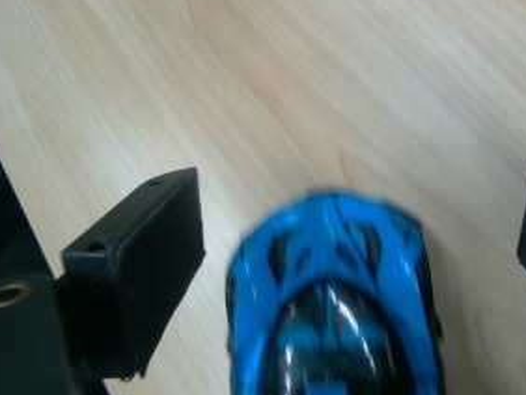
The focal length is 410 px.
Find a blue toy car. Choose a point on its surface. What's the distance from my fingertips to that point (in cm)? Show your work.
Where the fingertips would meet: at (352, 196), depth ≈ 11.2 cm
Blue toy car: at (336, 332), depth ≈ 11.7 cm
Ahead = object depth − fingertip depth = 11.7 − 11.2 = 0.5 cm
Right of the fingertips ≈ -0.4 cm
Down from the fingertips ≈ 4.0 cm
Total distance = √(ahead² + right² + down²) = √(0.5² + (-0.4)² + 4.0²) = 4.1 cm
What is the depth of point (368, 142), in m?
0.165
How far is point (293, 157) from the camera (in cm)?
16.9
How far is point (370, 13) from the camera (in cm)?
18.4
